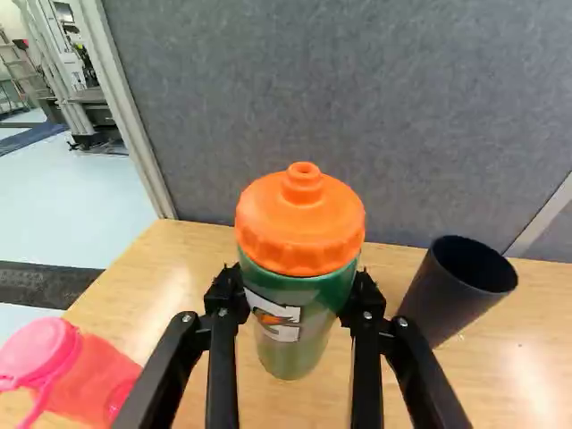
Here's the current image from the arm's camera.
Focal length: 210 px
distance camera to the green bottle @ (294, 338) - 13.6 cm.
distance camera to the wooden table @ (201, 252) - 46.2 cm.
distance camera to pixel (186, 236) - 49.9 cm.
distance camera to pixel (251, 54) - 33.4 cm.
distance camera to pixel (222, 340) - 10.7 cm.
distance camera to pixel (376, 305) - 12.6 cm.
